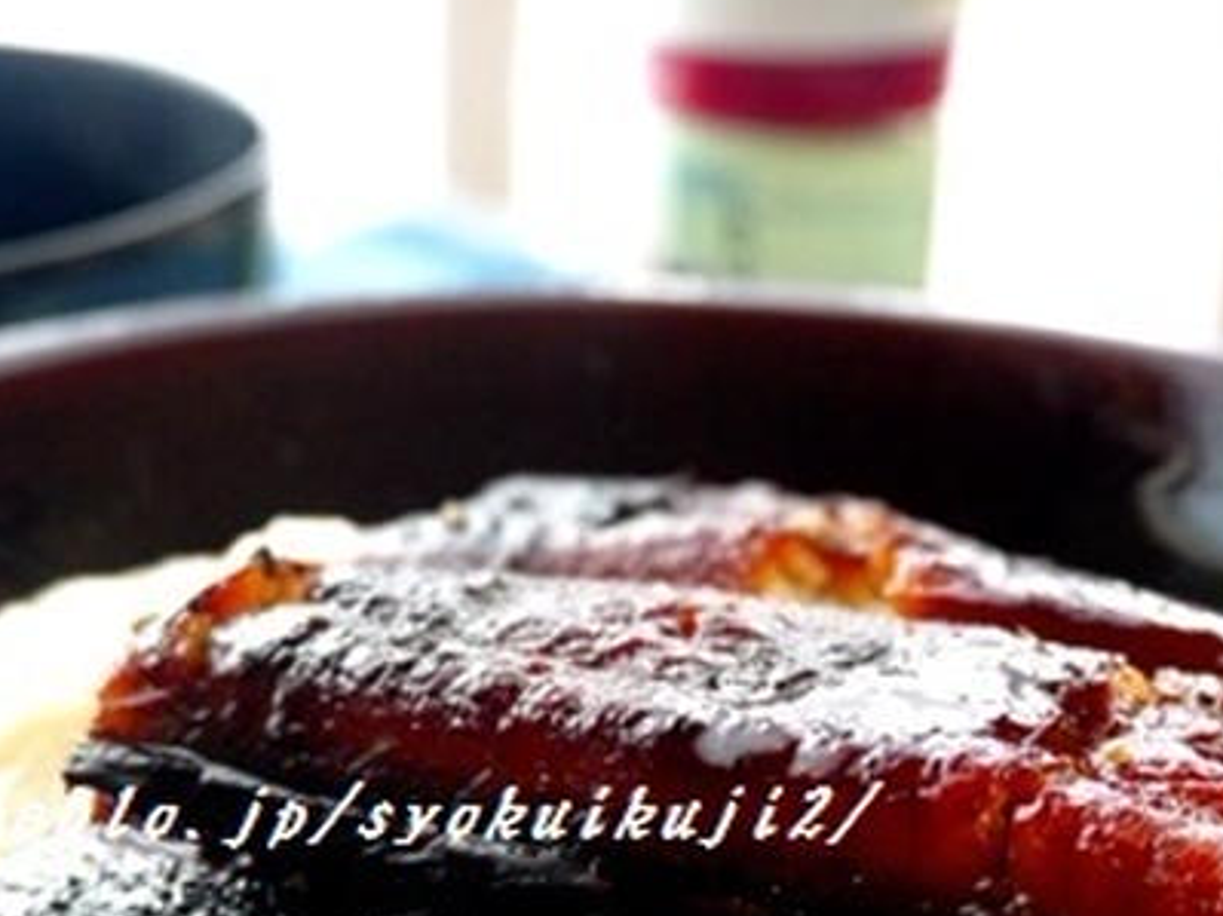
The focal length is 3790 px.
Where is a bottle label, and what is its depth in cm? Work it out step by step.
Pixel: (801, 200)
Endpoints: (663, 200), (930, 200)
Apparent size = 930 - 663 = 267 px
Actual size ≈ 3.8 cm
Depth = focal length × actual size / apparent size = 3790 × 3.8 / 267 = 53.9 cm
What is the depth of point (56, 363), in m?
0.44
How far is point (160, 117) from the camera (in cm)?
54.6
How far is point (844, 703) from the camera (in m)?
0.32
